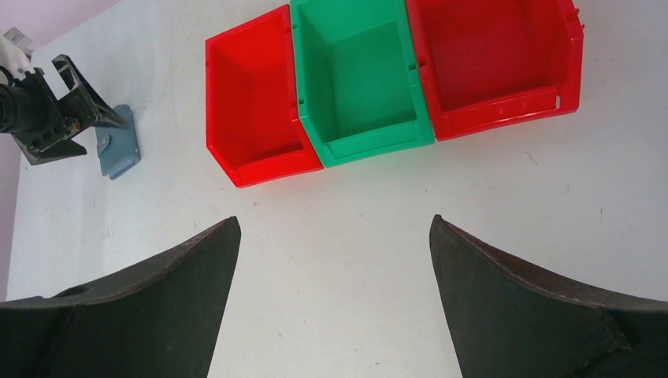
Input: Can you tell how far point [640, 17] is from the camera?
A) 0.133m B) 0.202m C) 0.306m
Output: C
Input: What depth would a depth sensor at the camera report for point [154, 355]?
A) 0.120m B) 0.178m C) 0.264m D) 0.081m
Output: D
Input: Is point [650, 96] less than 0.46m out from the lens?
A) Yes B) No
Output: A
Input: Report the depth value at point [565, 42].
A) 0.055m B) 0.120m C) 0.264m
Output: C
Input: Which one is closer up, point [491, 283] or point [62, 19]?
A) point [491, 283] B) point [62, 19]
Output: A
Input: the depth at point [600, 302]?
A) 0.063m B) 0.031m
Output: A
